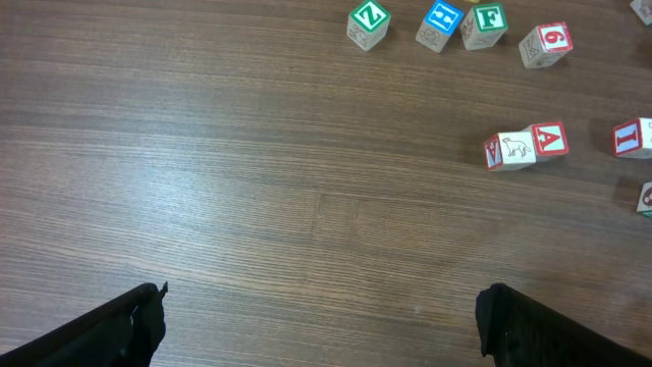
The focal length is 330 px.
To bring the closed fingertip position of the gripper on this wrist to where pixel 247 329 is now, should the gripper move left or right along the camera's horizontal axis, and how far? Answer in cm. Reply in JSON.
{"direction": "left", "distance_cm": 7.0}

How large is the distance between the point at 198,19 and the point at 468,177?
1.059 ft

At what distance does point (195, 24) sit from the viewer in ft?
1.15

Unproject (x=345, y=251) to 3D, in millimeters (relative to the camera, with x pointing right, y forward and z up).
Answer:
(17, 302, -61)

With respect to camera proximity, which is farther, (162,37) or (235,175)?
(162,37)

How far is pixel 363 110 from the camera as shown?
330 millimetres

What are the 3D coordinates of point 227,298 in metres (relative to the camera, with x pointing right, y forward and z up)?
(-0.089, 0.294, -0.101)

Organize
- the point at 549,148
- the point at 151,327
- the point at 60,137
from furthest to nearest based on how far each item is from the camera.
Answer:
the point at 60,137, the point at 549,148, the point at 151,327

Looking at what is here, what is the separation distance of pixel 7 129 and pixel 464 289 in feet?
1.53

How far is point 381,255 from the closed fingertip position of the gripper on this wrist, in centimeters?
21.4

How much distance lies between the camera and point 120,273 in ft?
0.98

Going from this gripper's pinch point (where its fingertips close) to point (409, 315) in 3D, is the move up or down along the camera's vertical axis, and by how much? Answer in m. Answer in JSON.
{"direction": "down", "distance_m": 0.082}

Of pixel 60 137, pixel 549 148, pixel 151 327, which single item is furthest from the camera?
pixel 60 137

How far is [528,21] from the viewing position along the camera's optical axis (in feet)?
1.15

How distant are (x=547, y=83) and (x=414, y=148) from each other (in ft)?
0.52

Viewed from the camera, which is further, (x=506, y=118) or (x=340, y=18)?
(x=340, y=18)

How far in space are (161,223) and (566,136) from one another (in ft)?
1.32

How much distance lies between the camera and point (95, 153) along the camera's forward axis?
321 millimetres

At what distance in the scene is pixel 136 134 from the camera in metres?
0.33

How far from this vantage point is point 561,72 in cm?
33.8

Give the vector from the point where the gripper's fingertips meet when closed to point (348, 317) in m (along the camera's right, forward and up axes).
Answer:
(0.020, 0.195, -0.084)

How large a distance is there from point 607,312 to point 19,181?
0.56 metres

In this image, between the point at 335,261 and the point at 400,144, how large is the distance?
12.8 centimetres

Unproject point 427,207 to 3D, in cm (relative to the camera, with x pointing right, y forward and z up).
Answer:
(9.3, 31.0, -2.2)

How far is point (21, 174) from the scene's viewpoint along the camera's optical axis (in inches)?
12.46

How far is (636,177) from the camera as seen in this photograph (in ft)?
1.04
